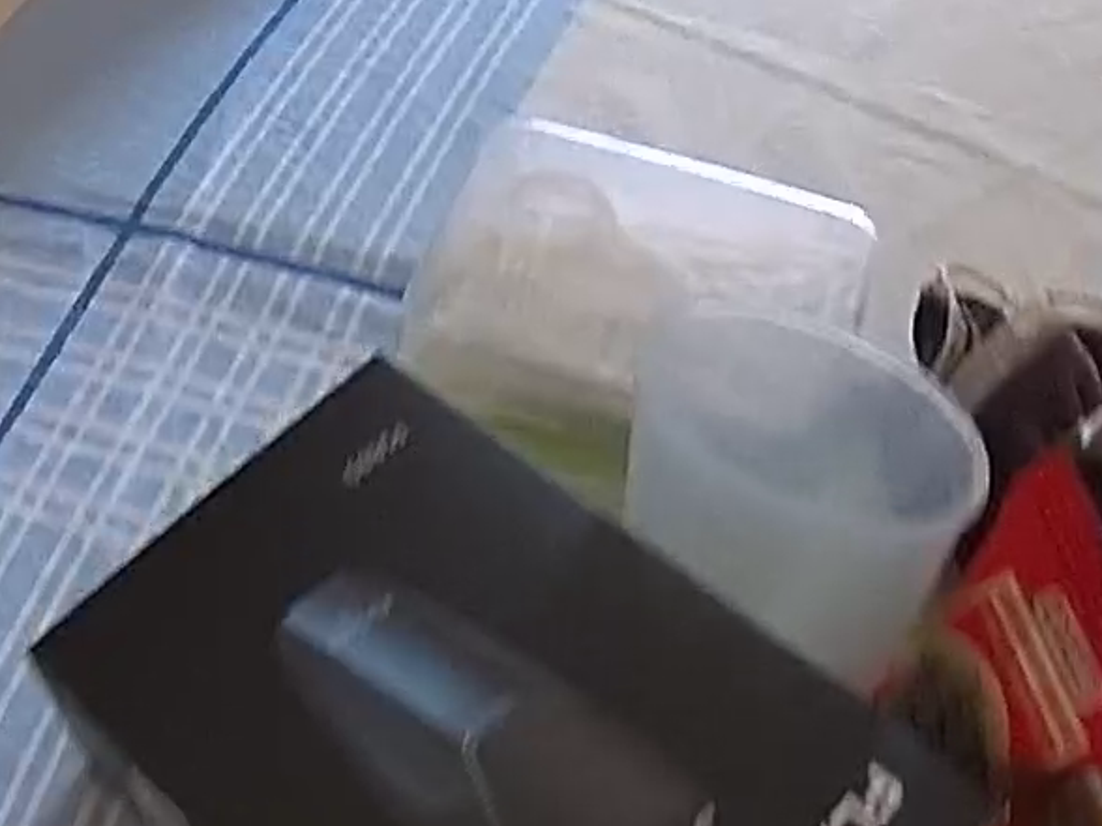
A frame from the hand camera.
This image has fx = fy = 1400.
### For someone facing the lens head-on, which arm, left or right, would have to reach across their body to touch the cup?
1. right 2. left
1. right

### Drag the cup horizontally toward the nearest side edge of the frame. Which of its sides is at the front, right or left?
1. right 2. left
1. right

